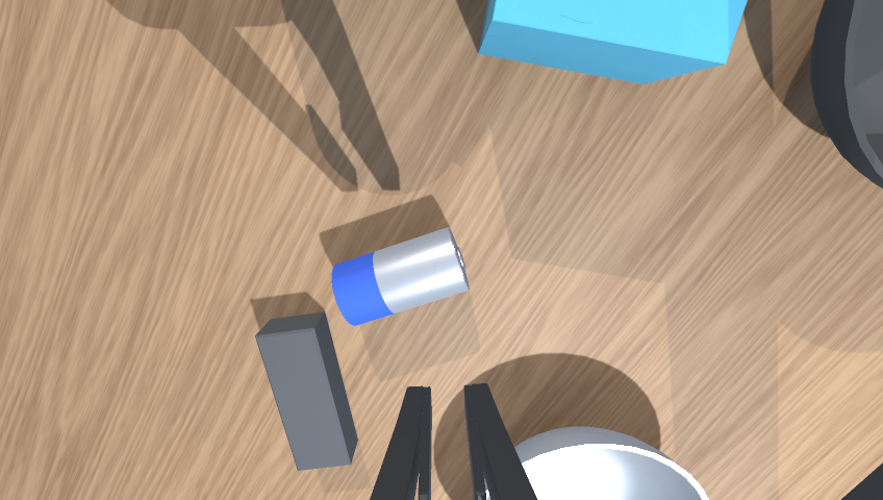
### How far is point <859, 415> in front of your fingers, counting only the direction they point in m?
0.086 m from the fingertips.

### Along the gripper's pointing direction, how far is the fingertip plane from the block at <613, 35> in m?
Roughly 0.036 m ahead of the tips.

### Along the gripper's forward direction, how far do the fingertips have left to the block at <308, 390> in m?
0.072 m from the fingertips.

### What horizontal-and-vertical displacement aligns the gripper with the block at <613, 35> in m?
Move 0.055 m to the right and 0.114 m up to align with the block at <613, 35>.

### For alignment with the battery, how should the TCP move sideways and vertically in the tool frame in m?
That's 0.021 m to the left and 0.018 m up.

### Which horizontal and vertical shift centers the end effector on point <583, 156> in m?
Approximately 0.070 m to the right and 0.070 m up.

